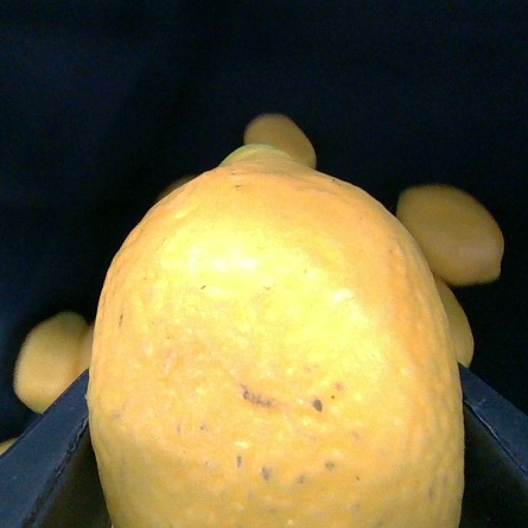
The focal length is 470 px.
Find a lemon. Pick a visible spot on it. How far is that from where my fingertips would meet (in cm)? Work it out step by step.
Where the fingertips would meet: at (272, 355), depth ≈ 10.0 cm
Lemon: at (275, 338), depth ≈ 6.1 cm
Ahead = object depth - fingertip depth = 6.1 - 10.0 = -3.9 cm
Right of the fingertips ≈ -0.3 cm
Down from the fingertips ≈ -1.1 cm
Total distance = sqrt(ahead^2 + right^2 + down^2) = sqrt((-3.9)^2 + (-0.3)^2 + (-1.1)^2) = 4.1 cm
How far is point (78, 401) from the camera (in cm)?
7.6
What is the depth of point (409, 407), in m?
0.06
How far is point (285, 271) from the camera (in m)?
0.06
